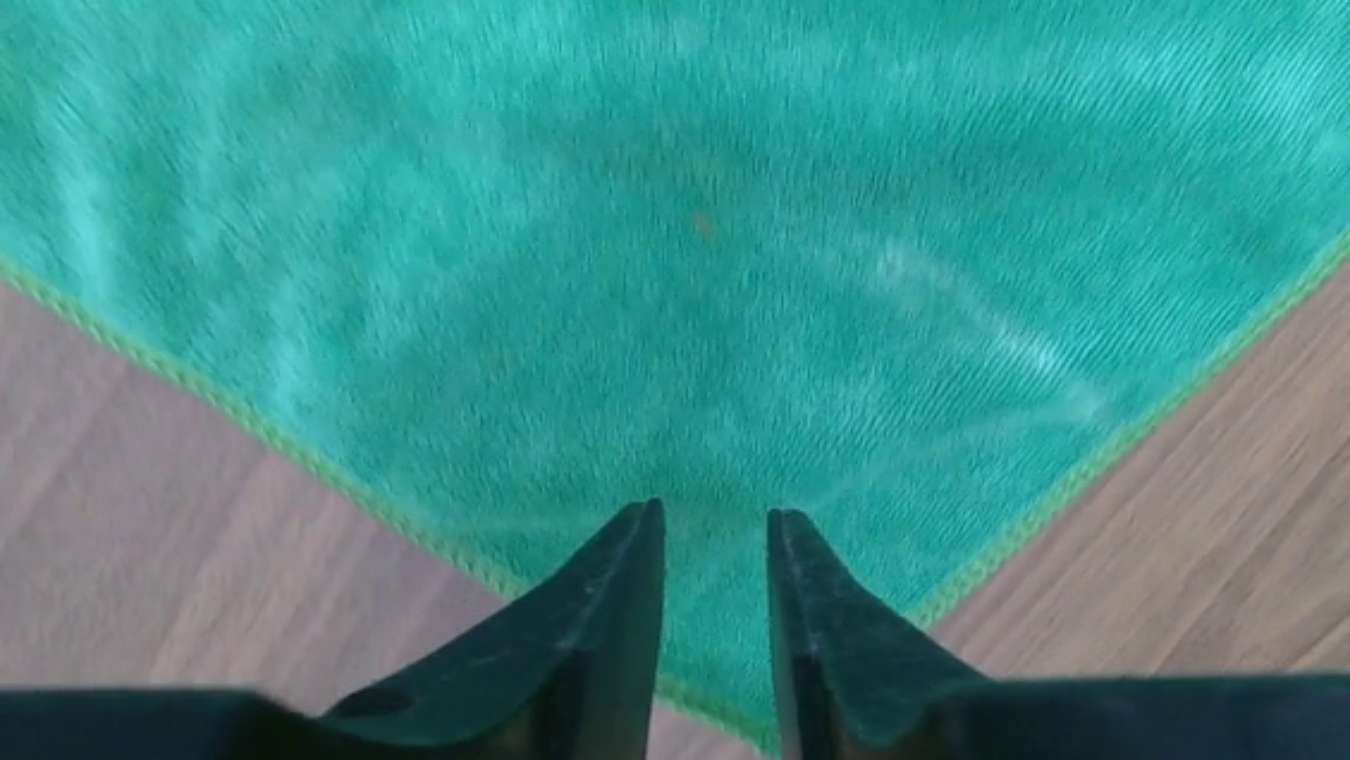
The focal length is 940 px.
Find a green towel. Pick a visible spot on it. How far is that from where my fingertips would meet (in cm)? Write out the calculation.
Where the fingertips would meet: at (713, 522), depth ≈ 14.9 cm
Green towel: at (744, 144), depth ≈ 15.5 cm
Ahead = object depth - fingertip depth = 15.5 - 14.9 = 0.6 cm
Right of the fingertips ≈ 0.5 cm
Down from the fingertips ≈ -6.2 cm
Straight-line distance = sqrt(ahead^2 + right^2 + down^2) = sqrt(0.6^2 + 0.5^2 + (-6.2)^2) = 6.2 cm
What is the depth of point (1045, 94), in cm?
15.4
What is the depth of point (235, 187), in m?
0.155
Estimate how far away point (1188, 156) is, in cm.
15.9
